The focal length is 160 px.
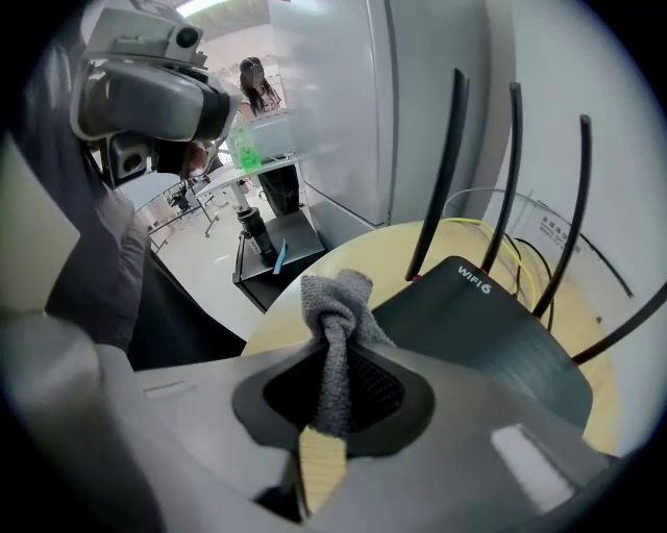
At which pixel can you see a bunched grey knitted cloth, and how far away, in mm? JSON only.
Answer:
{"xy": [336, 301], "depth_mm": 108}

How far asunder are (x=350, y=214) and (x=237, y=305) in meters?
1.24

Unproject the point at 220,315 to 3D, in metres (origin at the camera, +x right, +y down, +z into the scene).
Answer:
(-0.960, 0.440, 1.113)

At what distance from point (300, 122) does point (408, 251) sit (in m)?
0.55

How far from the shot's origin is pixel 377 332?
0.11m

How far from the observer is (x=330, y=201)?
0.49 m

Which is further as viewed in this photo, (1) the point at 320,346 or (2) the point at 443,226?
(2) the point at 443,226

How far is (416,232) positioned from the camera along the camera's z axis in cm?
26.1

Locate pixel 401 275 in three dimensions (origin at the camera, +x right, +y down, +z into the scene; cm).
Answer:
(9.1, 1.6, 20.3)

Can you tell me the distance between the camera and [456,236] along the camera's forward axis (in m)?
0.24

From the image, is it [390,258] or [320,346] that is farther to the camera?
[390,258]

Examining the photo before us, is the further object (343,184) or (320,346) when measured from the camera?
(343,184)

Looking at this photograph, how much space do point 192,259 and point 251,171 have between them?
183.8 cm

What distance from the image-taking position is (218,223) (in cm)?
225.4

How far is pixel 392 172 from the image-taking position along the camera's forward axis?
27.9 centimetres

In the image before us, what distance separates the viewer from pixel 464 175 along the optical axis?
41.3cm

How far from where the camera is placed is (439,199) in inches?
4.32

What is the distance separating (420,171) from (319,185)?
0.34 m
